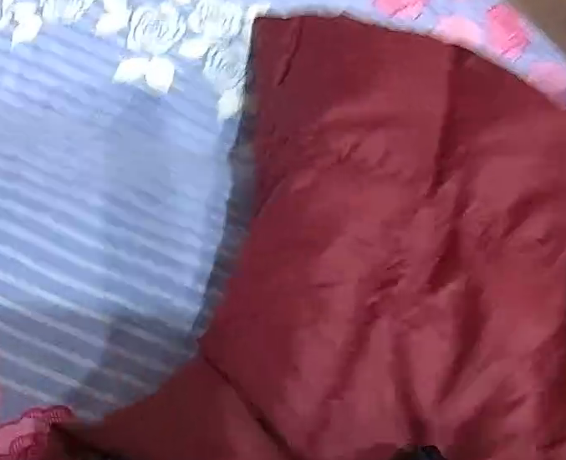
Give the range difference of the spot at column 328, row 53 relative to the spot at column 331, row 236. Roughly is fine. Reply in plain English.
The spot at column 328, row 53 is more remote from the camera than the spot at column 331, row 236 by 2 inches.
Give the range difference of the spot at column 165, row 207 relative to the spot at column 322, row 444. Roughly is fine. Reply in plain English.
The spot at column 165, row 207 is more remote from the camera than the spot at column 322, row 444 by 2 inches.
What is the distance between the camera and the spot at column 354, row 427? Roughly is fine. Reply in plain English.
The camera's distance to the spot at column 354, row 427 comes out to 5 inches.
